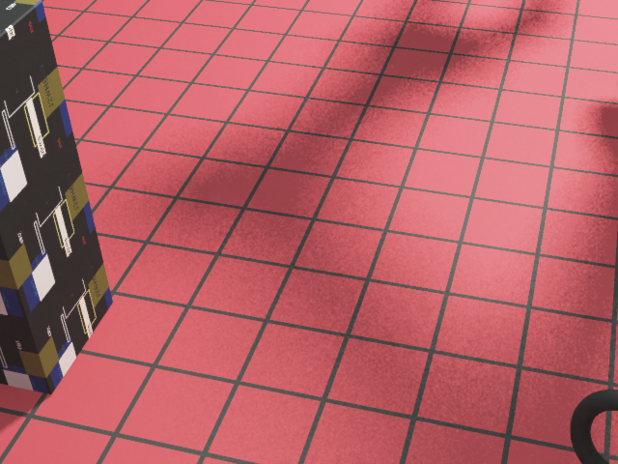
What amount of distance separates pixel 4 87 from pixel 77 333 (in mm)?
170

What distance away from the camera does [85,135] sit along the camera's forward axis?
75.1 cm

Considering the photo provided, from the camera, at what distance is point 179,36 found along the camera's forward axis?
2.886 feet

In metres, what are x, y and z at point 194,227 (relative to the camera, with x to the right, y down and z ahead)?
(-0.080, -0.003, 0.655)

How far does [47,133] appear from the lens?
1.610 feet

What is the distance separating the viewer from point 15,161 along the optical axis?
0.467 m

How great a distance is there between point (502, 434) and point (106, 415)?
0.727 ft

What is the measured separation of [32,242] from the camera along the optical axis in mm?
493

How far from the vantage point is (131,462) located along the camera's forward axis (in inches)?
19.71

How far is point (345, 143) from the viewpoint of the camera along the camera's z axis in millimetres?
730

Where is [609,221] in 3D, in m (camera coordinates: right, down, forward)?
(0.211, -0.007, 0.643)

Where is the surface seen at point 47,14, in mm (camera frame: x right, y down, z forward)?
(-258, -215, 925)

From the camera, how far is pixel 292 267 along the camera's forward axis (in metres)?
0.618

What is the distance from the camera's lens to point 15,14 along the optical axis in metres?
0.455
